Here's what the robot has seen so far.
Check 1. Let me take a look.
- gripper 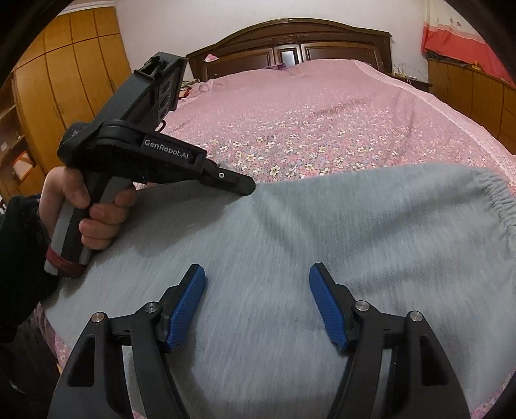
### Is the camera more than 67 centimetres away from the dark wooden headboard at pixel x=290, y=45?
yes

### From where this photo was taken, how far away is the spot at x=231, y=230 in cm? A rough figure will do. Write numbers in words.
sixteen centimetres

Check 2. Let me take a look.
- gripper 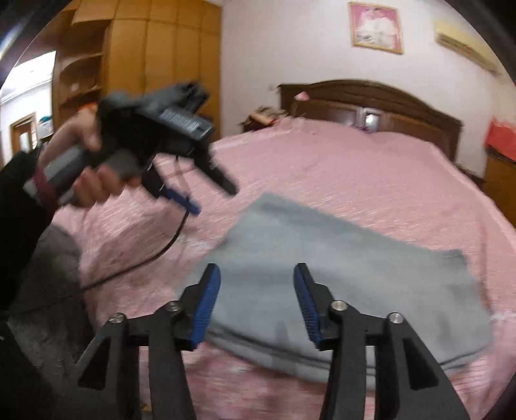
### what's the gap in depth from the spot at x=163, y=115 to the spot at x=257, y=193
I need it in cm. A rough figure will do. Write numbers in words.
twenty-seven centimetres

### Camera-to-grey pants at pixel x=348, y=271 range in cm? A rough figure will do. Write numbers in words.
twenty centimetres

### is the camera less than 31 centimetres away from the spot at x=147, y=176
yes

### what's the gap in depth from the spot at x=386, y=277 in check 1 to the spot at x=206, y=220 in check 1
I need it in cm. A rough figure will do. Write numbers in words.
six centimetres

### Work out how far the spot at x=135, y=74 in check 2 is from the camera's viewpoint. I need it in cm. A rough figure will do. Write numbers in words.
one hundred twelve centimetres

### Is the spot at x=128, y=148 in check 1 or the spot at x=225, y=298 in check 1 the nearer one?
the spot at x=128, y=148 in check 1

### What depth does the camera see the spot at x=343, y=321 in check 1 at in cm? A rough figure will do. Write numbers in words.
seven centimetres

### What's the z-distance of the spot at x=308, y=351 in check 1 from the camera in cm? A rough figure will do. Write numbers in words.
nine centimetres

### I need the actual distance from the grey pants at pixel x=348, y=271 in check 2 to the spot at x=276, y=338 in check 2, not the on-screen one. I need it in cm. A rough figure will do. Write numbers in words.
eleven centimetres

